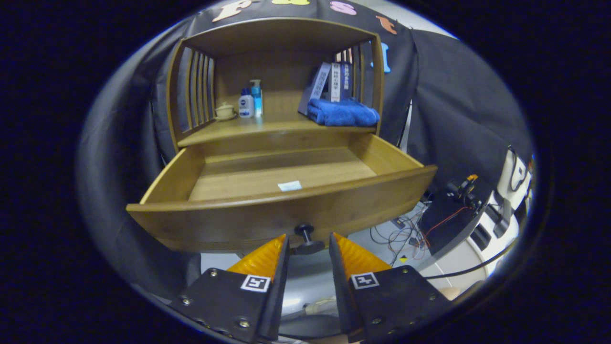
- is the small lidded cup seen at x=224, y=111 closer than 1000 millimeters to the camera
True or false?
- True.
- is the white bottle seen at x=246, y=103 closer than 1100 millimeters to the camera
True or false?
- True.
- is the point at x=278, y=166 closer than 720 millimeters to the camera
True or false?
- True.
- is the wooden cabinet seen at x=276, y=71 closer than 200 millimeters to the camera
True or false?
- False.
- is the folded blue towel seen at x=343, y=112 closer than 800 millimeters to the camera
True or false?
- True.
